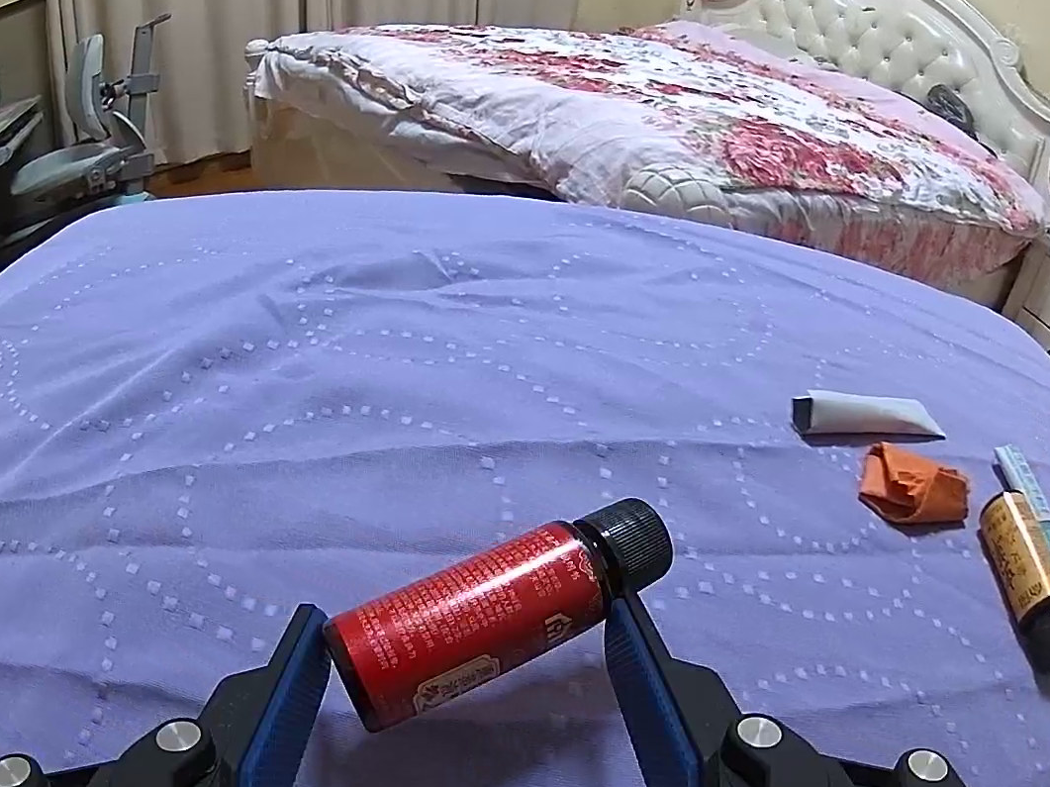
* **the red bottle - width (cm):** 2
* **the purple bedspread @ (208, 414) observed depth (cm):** 21
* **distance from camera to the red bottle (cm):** 11
